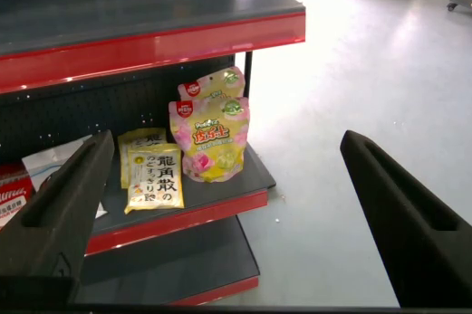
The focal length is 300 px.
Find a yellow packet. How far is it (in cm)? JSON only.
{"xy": [154, 191], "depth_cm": 69.3}
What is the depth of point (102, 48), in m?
0.350
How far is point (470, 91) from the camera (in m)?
2.005
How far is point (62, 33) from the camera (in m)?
0.360
